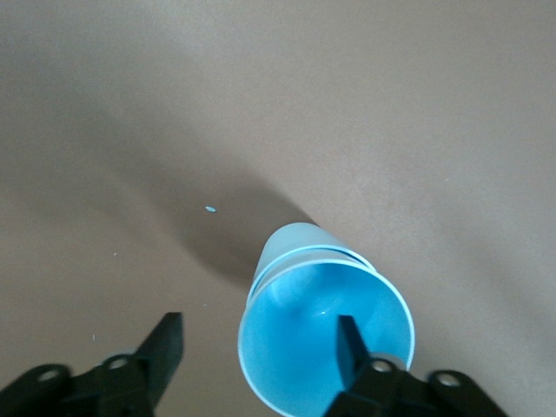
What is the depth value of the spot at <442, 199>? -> approximately 25.6 cm
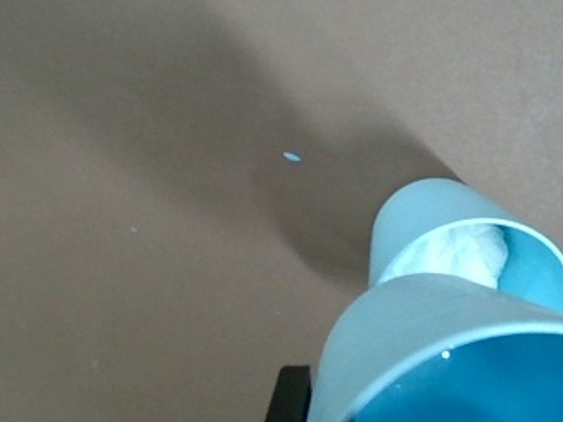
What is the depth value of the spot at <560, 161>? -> approximately 29.8 cm
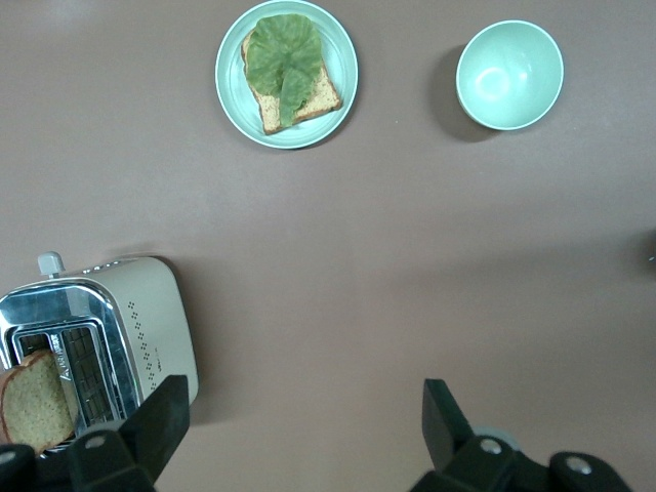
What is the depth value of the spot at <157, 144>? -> approximately 59.2 cm
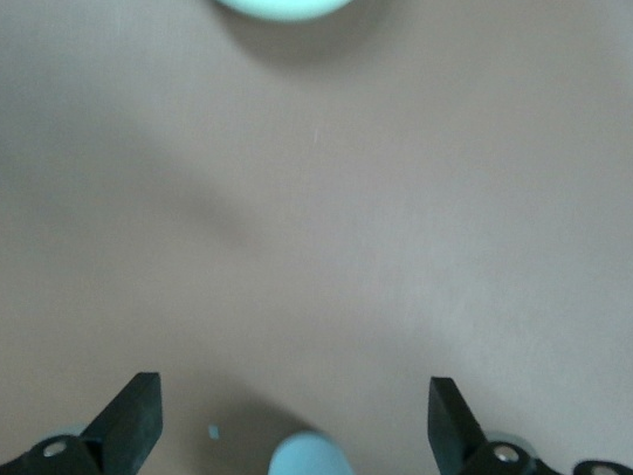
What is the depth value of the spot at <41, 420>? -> approximately 31.6 cm
